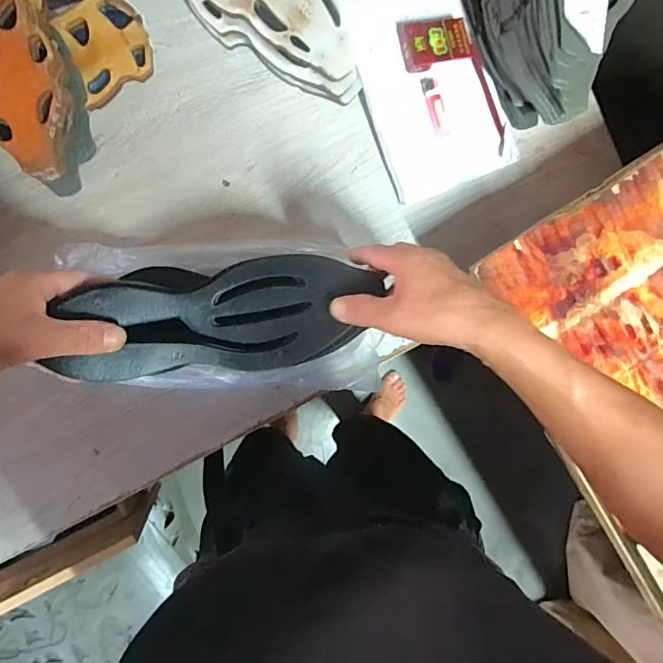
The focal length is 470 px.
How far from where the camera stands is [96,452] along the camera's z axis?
0.603m

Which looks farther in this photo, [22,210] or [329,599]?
[22,210]

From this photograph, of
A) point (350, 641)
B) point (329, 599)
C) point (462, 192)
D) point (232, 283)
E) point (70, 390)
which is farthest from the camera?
point (462, 192)

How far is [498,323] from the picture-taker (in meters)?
0.351

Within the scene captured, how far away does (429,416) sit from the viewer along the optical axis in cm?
149.4

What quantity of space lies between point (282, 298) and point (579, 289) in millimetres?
350

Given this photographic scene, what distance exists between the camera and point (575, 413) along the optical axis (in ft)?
1.118

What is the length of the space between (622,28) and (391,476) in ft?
2.483

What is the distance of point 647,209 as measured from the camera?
0.547 meters

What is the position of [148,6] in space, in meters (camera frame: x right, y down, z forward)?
(-0.229, -0.406, 0.551)

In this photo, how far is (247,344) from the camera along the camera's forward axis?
43.9 cm

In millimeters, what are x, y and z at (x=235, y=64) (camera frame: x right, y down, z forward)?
(-126, -350, 583)

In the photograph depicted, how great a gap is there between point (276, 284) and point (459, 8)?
49.2 centimetres

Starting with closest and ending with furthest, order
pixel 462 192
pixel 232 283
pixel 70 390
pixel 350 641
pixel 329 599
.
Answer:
pixel 350 641 < pixel 329 599 < pixel 232 283 < pixel 70 390 < pixel 462 192

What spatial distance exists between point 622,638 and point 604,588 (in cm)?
11.6

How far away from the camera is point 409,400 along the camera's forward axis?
1478 millimetres

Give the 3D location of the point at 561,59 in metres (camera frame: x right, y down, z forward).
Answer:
(0.258, -0.306, 0.505)

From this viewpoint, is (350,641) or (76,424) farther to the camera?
(76,424)

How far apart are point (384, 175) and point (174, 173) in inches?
10.97

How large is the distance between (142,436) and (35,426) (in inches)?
4.93

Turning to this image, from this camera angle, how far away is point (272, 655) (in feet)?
1.048

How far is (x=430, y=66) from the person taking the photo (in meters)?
0.606

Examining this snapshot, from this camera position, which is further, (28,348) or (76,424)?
(76,424)
